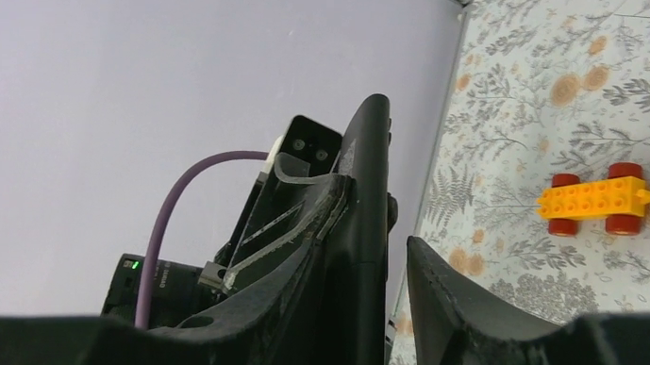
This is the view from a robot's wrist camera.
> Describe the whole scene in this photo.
A black mechanical device with a purple cable fills the middle of the view, with dark gripper parts along the bottom edge. On the right is a surface with a pattern of leafy sprigs and tan round shapes, and a small toy sits on it. A plain pale grey surface fills the left side.
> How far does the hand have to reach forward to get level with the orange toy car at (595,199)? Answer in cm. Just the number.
15.3
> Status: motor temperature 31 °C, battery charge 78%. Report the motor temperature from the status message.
31 °C
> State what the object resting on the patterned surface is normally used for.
It looks like a toy vehicle, which is normally used for play.
